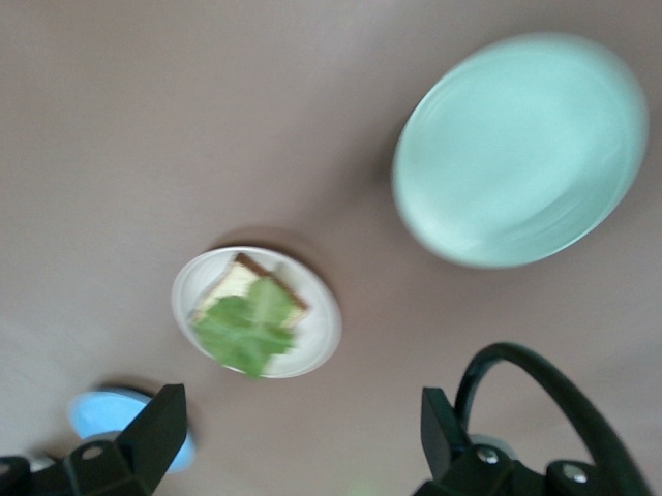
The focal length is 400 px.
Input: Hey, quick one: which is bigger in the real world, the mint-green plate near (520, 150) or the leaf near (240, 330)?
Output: The mint-green plate
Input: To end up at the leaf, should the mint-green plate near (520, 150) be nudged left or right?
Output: Left
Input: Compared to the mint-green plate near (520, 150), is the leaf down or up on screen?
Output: Down
